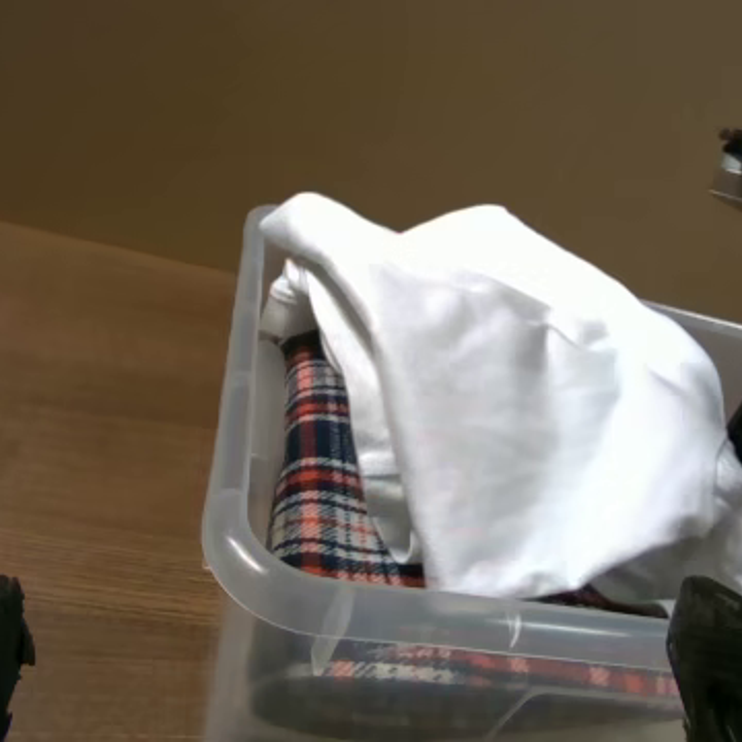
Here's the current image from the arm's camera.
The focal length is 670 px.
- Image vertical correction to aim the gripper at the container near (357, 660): down
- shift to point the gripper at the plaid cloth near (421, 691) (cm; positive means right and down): +2, +8
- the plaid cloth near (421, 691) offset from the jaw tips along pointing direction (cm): 5
